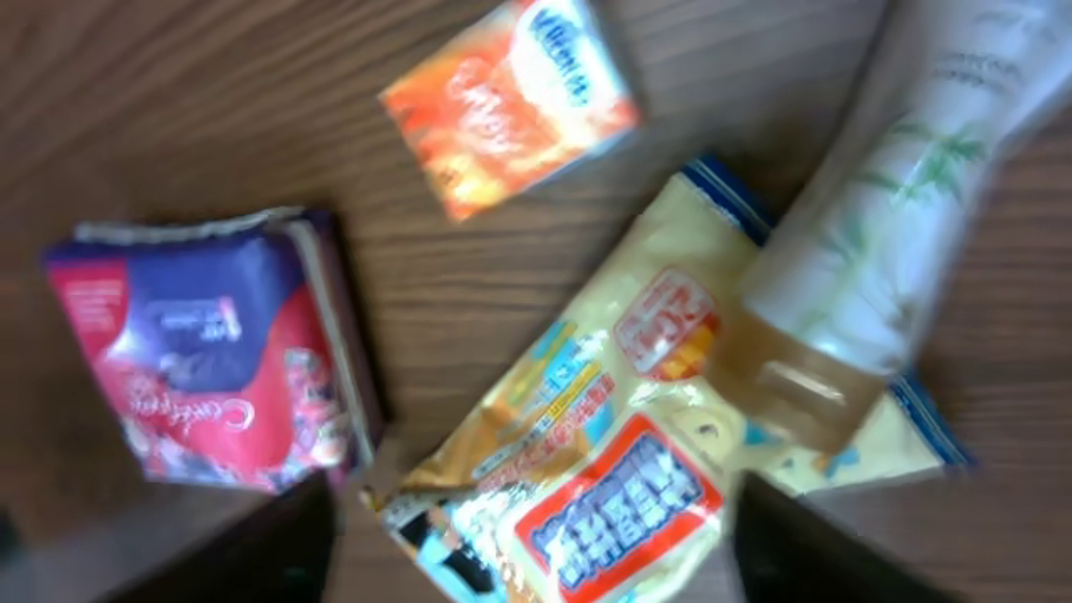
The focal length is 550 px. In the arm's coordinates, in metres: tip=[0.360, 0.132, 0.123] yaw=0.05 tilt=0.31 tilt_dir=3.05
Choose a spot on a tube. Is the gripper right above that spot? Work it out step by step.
Tube: at (968, 72)
Spot straight below the gripper: (626, 285)
Error right in the picture ≈ 0.075 m
Error up in the picture ≈ 0.069 m
Picture right, in the arm's axes = (cos(yaw), sin(yaw)) = (cos(0.05), sin(0.05)) = (0.999, 0.050)
Picture up, in the arm's axes = (-sin(yaw), cos(yaw)) = (-0.050, 0.999)
Move = error right × picture right + error up × picture up = 0.075 × (0.999, 0.050) + 0.069 × (-0.050, 0.999) = (0.071, 0.073) m
Goal = tip + move = (0.360, 0.132) + (0.071, 0.073) = (0.431, 0.205) m
Distance to move = √(0.071² + 0.073²) = 0.102 m
Lined up (within 0.02 m)? 0.102 ≥ 0.02, so no
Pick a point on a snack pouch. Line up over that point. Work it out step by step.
Snack pouch: at (511, 106)
Spot straight below the gripper: (626, 285)
Error right in the picture ≈ -0.039 m
Error up in the picture ≈ 0.060 m
Picture right, in the arm's axes = (cos(yaw), sin(yaw)) = (cos(0.05), sin(0.05)) = (0.999, 0.050)
Picture up, in the arm's axes = (-sin(yaw), cos(yaw)) = (-0.050, 0.999)
Move = error right × picture right + error up × picture up = -0.039 × (0.999, 0.050) + 0.060 × (-0.050, 0.999) = (-0.042, 0.058) m
Goal = tip + move = (0.360, 0.132) + (-0.042, 0.058) = (0.318, 0.190) m
Distance to move = √((-0.042)² + 0.058²) = 0.072 m
Lined up to begin with (within 0.02 m)? 0.072 ≥ 0.02, so no
